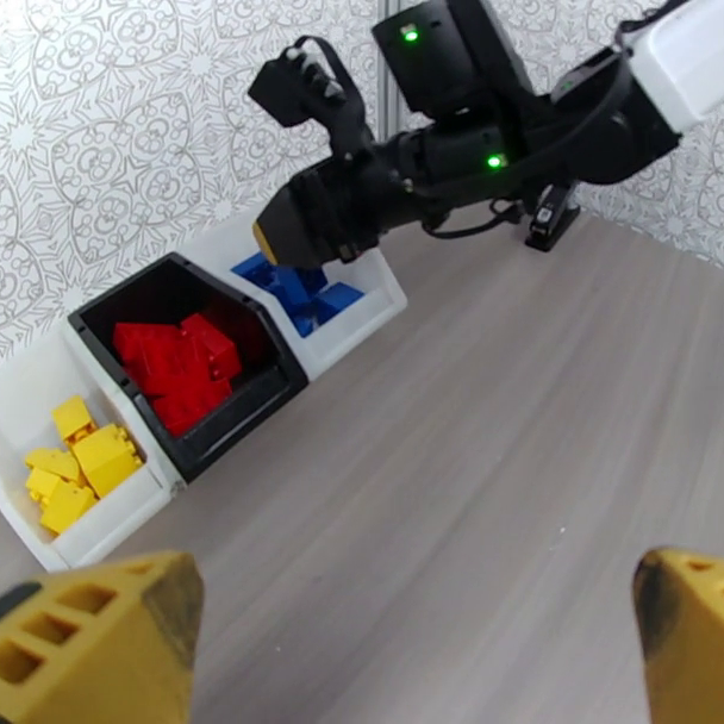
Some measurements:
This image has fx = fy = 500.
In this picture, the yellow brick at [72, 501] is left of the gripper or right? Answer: Left.
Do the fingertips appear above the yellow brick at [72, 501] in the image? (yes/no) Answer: No.
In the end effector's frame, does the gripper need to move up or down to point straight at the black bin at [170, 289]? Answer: Down.
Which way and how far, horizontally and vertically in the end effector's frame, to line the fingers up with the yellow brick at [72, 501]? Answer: Left: 23.3 cm / down: 13.1 cm.
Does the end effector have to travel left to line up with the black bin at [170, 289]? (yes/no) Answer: Yes.
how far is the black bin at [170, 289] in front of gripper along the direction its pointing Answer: About 32.8 cm.
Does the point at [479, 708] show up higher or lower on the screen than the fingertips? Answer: Lower.
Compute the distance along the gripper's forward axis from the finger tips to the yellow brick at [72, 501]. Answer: About 12.8 cm.
